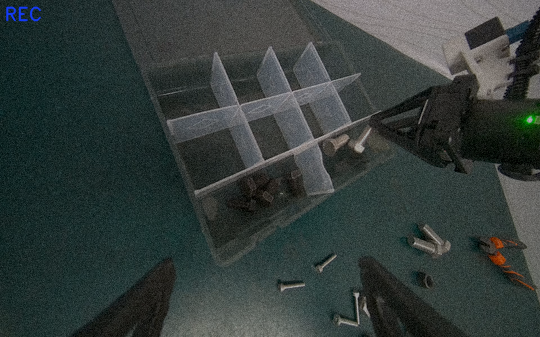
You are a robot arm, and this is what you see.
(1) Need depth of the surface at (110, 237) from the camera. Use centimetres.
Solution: 17.7 cm
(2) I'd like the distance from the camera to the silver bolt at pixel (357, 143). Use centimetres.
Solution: 27.5 cm
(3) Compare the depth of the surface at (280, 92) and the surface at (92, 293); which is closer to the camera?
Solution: the surface at (92, 293)
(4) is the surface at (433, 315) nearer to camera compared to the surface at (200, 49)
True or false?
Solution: true
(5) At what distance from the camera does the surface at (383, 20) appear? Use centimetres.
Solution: 43.2 cm
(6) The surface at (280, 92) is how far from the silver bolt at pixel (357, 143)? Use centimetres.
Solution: 13.3 cm
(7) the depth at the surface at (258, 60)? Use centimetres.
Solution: 25.8 cm
